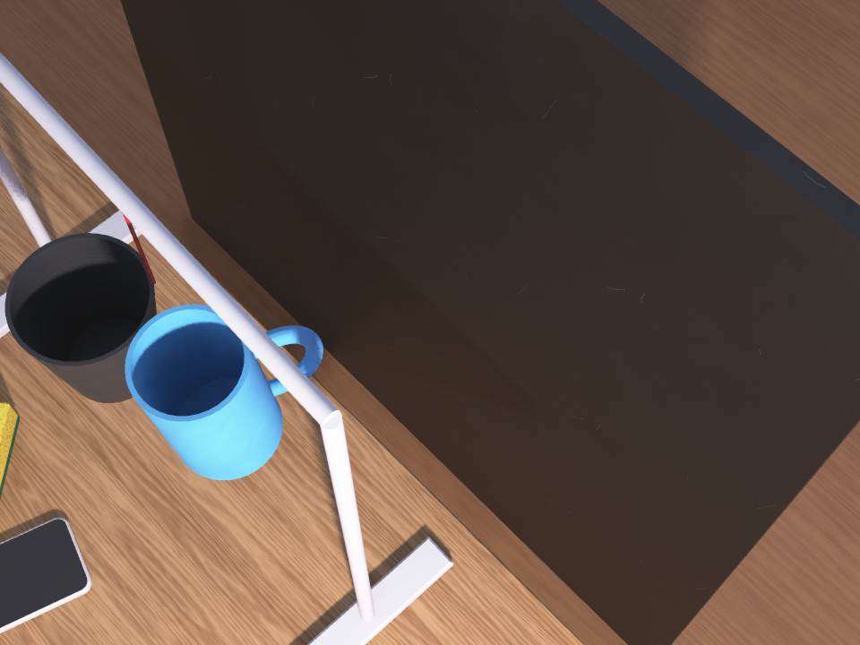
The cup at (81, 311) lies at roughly 0.87 m from the camera.
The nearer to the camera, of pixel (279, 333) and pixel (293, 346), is pixel (279, 333).
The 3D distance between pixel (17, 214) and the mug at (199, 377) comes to 0.53 m.
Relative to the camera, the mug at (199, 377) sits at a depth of 0.77 m.
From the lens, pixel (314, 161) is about 1.49 m away.
